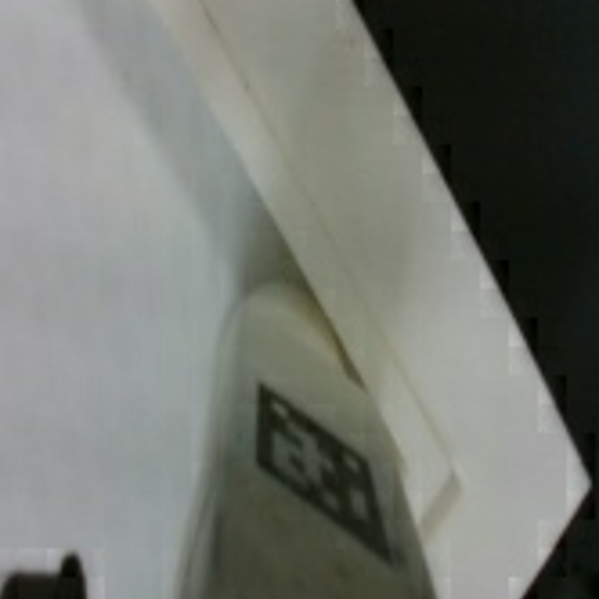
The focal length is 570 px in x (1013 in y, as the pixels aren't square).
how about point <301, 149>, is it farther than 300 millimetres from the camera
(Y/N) N
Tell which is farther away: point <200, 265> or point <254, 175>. point <200, 265>
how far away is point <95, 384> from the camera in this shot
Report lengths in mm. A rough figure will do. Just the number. 142
